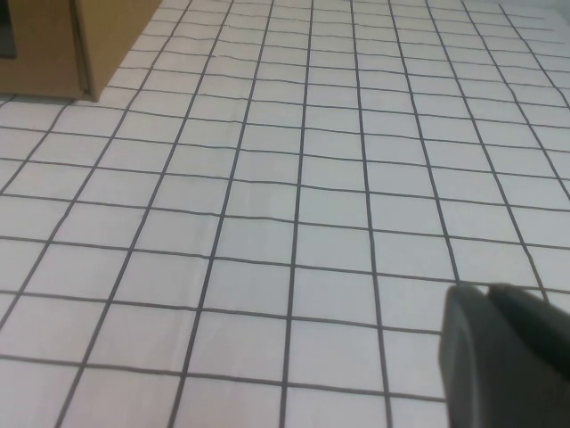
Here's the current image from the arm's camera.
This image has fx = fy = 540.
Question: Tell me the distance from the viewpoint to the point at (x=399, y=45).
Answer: 0.572 m

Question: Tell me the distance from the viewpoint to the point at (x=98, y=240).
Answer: 0.319 m

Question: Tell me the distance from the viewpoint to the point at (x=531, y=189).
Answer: 0.385 m

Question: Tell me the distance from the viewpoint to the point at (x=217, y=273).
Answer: 0.304 m

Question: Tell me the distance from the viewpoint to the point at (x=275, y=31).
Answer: 0.581 m

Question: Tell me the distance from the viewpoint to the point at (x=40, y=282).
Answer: 0.292 m

